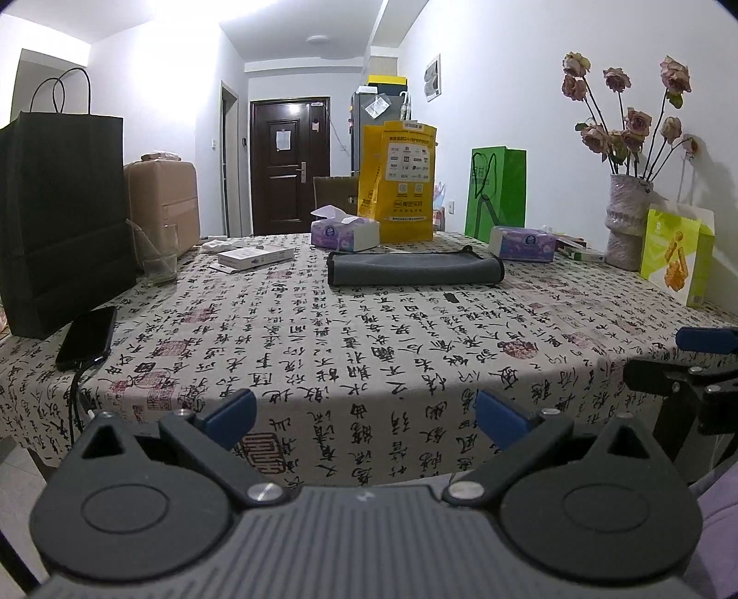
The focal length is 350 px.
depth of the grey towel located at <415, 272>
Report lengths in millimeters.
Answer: 530
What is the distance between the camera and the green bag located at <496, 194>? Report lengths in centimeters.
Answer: 83.2
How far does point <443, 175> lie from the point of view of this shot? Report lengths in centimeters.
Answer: 232.0
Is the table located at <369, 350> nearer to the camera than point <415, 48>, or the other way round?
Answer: table located at <369, 350>
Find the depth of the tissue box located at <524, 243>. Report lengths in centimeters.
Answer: 68.6
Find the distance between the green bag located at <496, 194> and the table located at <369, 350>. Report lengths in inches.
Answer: 27.1
